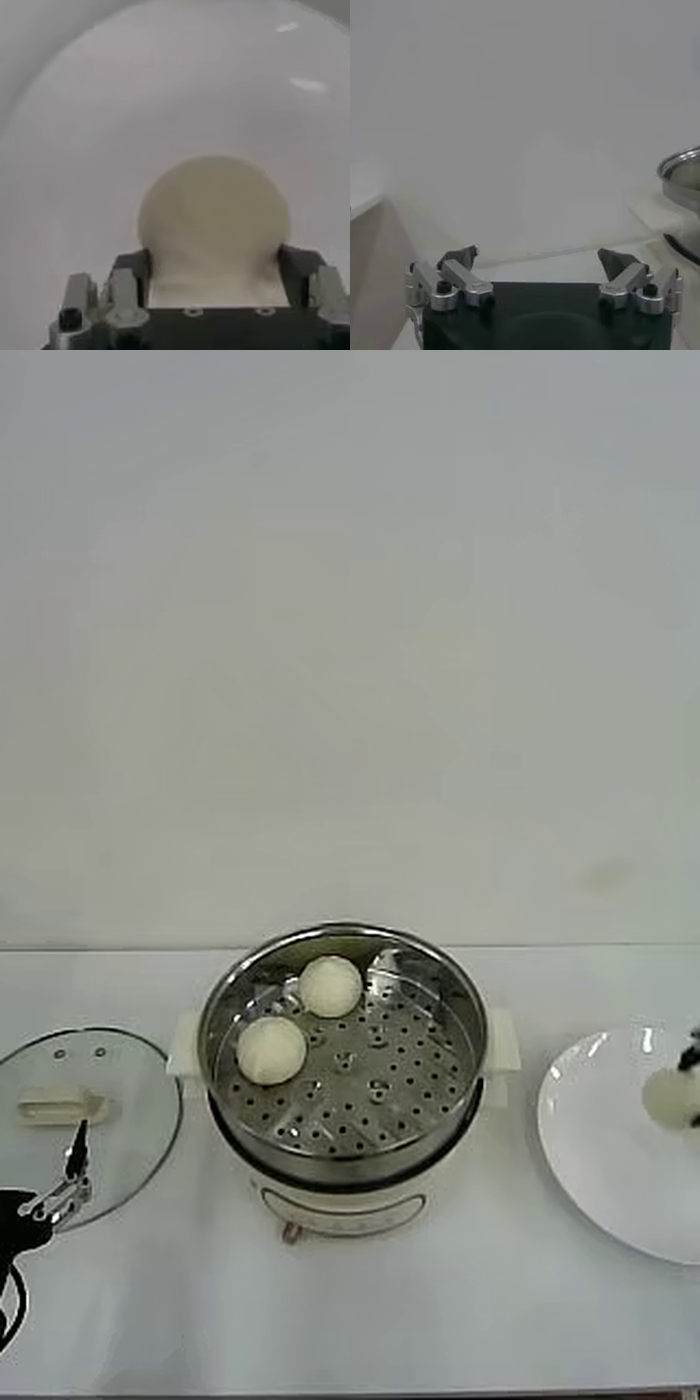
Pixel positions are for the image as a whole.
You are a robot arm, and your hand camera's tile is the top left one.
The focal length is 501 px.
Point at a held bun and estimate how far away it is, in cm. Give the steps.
Pixel: (214, 223)
Edge pixels: (138, 231), (288, 231)
Apparent size = 288 - 138 = 150 px
Actual size ≈ 6.9 cm
Depth = focal length × actual size / apparent size = 501 × 6.9 / 150 = 23.0 cm
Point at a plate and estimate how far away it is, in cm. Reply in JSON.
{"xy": [70, 147], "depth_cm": 31.2}
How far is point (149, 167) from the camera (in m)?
0.328
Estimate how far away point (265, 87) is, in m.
0.342
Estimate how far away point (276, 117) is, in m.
0.346
